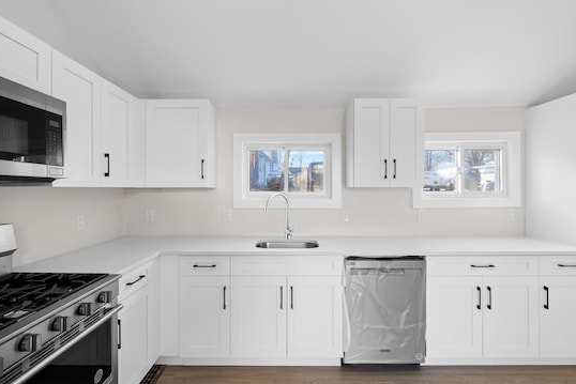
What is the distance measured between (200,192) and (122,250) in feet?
3.16

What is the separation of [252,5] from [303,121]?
3.83 ft

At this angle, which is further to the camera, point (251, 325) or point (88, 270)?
point (251, 325)

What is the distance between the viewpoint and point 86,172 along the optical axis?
7.16ft

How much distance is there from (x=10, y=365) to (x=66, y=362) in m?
0.34

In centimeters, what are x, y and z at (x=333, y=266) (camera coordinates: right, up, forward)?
(33, -54, 266)

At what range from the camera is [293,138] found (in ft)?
11.2

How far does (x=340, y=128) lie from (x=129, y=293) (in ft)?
7.34

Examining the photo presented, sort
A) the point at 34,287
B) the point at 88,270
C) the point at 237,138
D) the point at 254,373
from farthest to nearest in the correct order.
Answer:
1. the point at 237,138
2. the point at 254,373
3. the point at 88,270
4. the point at 34,287

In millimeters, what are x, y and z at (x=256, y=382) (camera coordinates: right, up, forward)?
(-215, -1295, 2485)

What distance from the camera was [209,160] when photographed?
3.10 metres

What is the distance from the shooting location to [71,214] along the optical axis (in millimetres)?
2610

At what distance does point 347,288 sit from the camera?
265cm

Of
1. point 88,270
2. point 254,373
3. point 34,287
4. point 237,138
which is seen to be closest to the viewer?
point 34,287

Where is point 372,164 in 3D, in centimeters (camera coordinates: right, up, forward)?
(69, 23, 304)

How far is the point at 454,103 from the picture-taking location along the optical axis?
11.0ft

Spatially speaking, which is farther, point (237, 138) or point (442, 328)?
point (237, 138)

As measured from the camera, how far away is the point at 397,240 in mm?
3182

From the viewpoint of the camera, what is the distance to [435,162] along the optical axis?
352 centimetres

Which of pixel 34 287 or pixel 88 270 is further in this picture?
pixel 88 270

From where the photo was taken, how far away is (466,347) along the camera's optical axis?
2.64m

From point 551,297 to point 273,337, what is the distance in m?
2.00

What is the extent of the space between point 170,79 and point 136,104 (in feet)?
1.15
